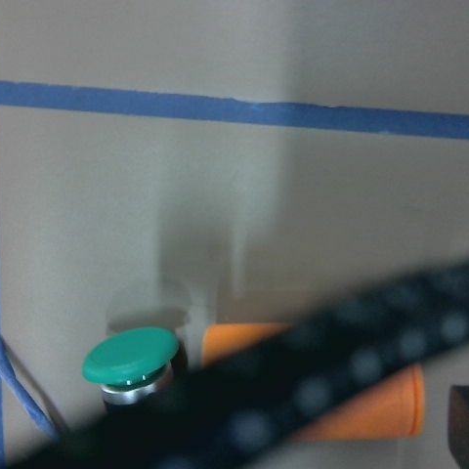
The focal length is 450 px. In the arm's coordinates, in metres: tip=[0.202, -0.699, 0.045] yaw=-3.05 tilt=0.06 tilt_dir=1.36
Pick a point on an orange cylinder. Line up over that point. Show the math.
Orange cylinder: at (389, 409)
Where the gripper would land: (300, 346)
Error right in the picture ≈ 0.031 m
Error up in the picture ≈ -0.010 m
Picture right, in the arm's axes = (cos(yaw), sin(yaw)) = (cos(-3.05), sin(-3.05)) = (-0.996, -0.091)
Picture up, in the arm's axes = (-sin(yaw), cos(yaw)) = (0.091, -0.996)
Move = error right * picture right + error up * picture up = 0.031 * (-0.996, -0.091) + (-0.010) * (0.091, -0.996) = (-0.032, 0.007) m
Goal = tip + move = (0.202, -0.699) + (-0.032, 0.007) = (0.170, -0.692) m
Length of the move = sqrt((-0.032)^2 + 0.007^2) = 0.033 m
Lined up before the move (within 0.02 m)? 0.033 >= 0.02, so no
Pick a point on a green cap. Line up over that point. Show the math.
Green cap: at (133, 354)
Where the gripper would land: (300, 346)
Error right in the picture ≈ -0.068 m
Error up in the picture ≈ 0.008 m
Picture right, in the arm's axes = (cos(yaw), sin(yaw)) = (cos(-3.05), sin(-3.05)) = (-0.996, -0.091)
Picture up, in the arm's axes = (-sin(yaw), cos(yaw)) = (0.091, -0.996)
Move = error right * picture right + error up * picture up = -0.068 * (-0.996, -0.091) + 0.008 * (0.091, -0.996) = (0.068, -0.002) m
Goal = tip + move = (0.202, -0.699) + (0.068, -0.002) = (0.270, -0.701) m
Length of the move = sqrt(0.068^2 + (-0.002)^2) = 0.068 m
Lined up before the move (within 0.02 m)? 0.068 >= 0.02, so no
